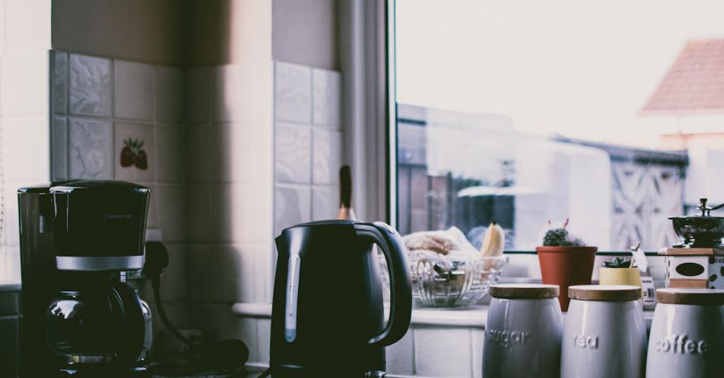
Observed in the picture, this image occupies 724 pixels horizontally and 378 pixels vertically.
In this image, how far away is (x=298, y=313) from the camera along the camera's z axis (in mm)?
1379

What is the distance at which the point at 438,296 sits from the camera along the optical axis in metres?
1.76

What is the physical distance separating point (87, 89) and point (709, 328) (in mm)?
1216

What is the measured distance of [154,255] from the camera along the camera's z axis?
1867mm

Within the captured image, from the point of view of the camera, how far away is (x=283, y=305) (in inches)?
55.9

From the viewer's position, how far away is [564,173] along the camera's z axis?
187 centimetres

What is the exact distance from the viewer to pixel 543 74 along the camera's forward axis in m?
1.90

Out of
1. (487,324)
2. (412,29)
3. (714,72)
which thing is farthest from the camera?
(412,29)

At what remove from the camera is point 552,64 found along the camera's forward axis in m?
1.89

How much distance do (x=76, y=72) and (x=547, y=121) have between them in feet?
3.10

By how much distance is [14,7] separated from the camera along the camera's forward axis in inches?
70.1

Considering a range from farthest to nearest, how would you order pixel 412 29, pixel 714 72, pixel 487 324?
pixel 412 29 > pixel 714 72 > pixel 487 324

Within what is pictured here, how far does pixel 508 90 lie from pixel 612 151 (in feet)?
0.84

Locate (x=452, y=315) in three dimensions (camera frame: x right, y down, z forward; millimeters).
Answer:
(164, 230, 1674)

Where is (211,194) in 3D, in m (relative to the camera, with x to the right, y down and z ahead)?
(-0.32, 0.01, 1.96)

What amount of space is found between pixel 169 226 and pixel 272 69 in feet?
1.32

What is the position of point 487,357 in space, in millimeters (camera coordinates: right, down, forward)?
(196, 264, 1443)

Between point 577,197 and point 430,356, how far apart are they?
45 cm

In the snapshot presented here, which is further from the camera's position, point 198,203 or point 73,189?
point 198,203

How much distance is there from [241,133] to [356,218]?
30cm

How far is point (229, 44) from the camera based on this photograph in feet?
6.42

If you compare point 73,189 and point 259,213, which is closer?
point 73,189
